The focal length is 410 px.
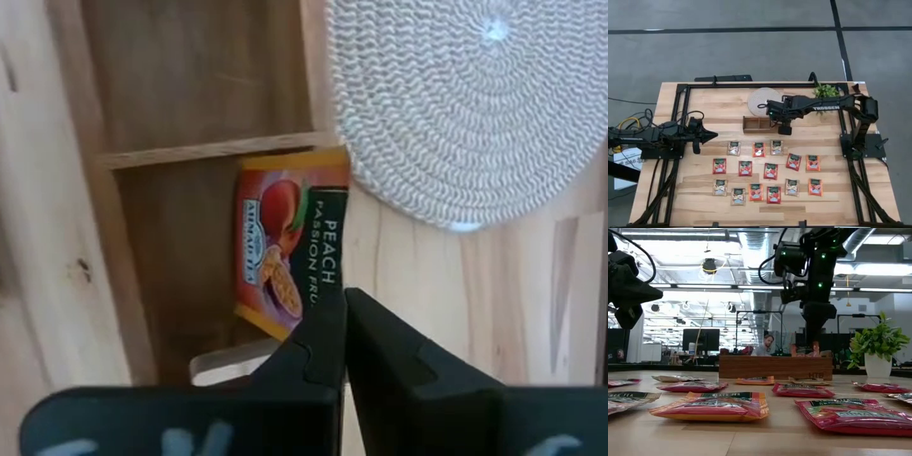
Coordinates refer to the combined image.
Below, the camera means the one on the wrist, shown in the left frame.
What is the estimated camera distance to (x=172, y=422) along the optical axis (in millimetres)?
36

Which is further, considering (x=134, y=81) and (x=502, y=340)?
(x=502, y=340)

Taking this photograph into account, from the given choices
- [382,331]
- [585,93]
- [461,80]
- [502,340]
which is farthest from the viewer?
[502,340]

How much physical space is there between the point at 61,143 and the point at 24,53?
3.3 cm

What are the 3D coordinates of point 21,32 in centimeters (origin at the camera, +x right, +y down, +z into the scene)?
(-10.1, -7.0, 14.7)

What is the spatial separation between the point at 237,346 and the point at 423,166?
0.12 metres

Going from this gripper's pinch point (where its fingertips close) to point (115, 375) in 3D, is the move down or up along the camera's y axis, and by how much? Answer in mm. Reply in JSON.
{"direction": "down", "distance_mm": 46}

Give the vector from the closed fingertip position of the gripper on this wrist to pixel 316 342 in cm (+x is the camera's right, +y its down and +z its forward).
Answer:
(-0.9, 0.1, -3.5)

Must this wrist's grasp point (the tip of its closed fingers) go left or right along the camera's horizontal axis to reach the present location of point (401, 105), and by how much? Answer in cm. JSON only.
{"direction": "right", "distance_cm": 3.5}

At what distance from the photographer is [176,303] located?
17.4 centimetres

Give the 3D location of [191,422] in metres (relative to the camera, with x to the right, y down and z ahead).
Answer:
(-0.010, 0.017, 0.036)

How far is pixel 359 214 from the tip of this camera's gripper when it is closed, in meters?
0.10

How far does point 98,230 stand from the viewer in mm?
123

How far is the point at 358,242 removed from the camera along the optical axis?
20.7 centimetres

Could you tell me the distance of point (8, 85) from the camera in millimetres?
148

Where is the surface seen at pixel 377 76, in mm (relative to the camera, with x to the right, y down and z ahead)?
(33, -68, 186)

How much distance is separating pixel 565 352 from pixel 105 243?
0.29 m

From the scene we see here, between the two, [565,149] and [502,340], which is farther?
[502,340]

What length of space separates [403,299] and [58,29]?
18.9cm

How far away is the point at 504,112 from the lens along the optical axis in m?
0.21

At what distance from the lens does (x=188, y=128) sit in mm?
163

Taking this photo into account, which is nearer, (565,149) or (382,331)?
(382,331)

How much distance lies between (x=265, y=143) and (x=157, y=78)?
0.06 m

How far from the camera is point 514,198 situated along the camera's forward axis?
0.22 m

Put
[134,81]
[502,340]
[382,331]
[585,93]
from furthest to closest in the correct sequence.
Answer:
1. [502,340]
2. [585,93]
3. [134,81]
4. [382,331]

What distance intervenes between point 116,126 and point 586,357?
1.058ft

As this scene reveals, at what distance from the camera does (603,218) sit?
260 millimetres
